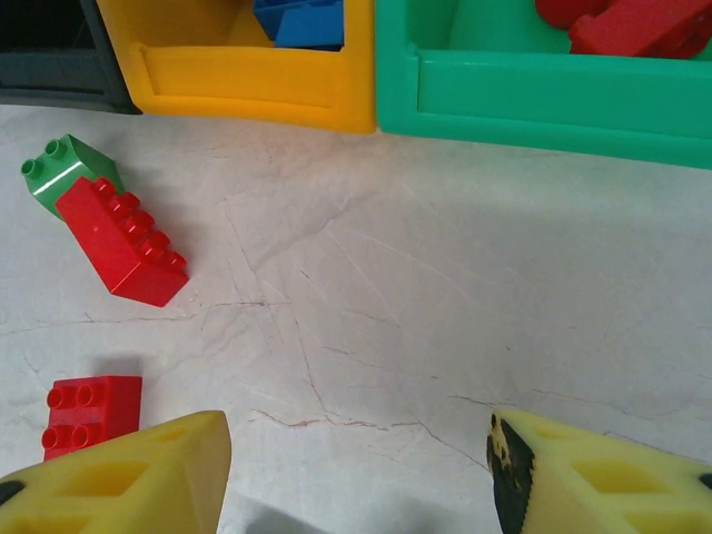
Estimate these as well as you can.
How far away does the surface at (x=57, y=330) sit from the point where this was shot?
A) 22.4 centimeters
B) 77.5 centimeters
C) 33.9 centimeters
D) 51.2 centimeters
A
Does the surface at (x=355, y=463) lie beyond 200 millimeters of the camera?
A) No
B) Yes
A
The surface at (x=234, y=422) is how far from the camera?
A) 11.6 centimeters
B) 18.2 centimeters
B
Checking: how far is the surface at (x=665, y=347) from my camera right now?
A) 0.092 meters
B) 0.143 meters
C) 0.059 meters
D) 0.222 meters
B
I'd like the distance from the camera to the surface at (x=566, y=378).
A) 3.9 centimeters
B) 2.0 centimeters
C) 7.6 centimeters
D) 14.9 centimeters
D
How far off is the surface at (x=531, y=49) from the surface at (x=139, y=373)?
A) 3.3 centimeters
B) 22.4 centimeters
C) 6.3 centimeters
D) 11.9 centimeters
B
